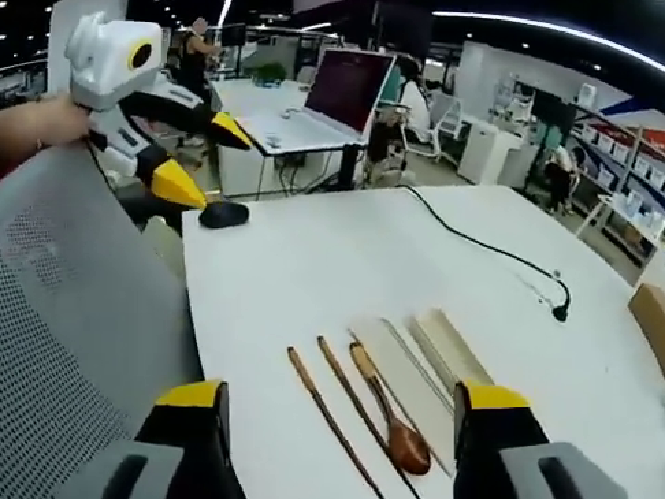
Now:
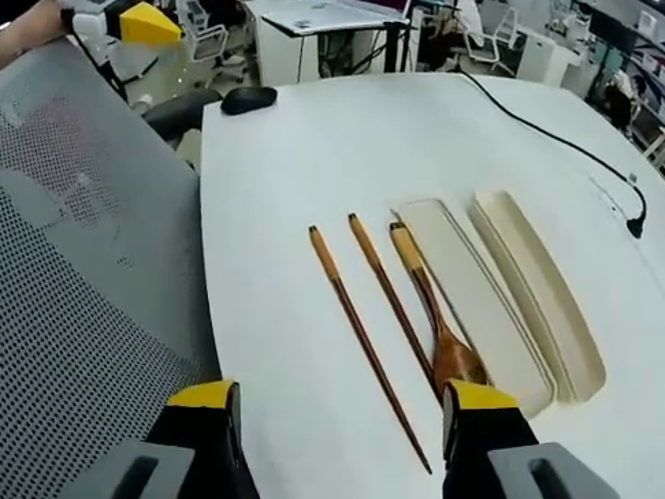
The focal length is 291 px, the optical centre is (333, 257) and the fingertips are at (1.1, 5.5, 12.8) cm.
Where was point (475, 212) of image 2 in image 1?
[415, 329]
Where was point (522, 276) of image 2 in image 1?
[453, 376]
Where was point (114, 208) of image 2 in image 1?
[118, 316]
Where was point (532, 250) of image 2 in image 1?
[462, 354]
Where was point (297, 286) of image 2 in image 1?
[283, 394]
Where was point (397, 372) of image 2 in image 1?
[364, 452]
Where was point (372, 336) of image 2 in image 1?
[343, 430]
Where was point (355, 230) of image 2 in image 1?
[323, 349]
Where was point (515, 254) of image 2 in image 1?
[446, 360]
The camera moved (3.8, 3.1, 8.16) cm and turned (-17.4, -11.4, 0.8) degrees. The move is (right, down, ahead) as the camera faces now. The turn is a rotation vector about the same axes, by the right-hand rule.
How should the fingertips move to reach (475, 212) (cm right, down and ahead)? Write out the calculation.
Same point in image 1: (415, 329)
Lens distortion: too large to triangulate
Depth: about 28.9 cm
Right of the camera: about 15.5 cm
Down from the camera: about -4.9 cm
Offset = (right, down, depth) - fingertips = (15.5, -4.9, 28.9) - (1.1, 5.5, 12.8) = (14.4, -10.4, 16.1) cm
Would closing now pinch that exact spot? no
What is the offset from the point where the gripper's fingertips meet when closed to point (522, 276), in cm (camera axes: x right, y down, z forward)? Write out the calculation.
Same point in image 1: (453, 376)
Lens distortion: too large to triangulate
Depth: about 22.9 cm
Right of the camera: about 17.5 cm
Down from the camera: about 1.8 cm
Offset = (right, down, depth) - fingertips = (17.5, 1.8, 22.9) - (1.1, 5.5, 12.8) = (16.4, -3.7, 10.1) cm
Would closing now pinch that exact spot? no
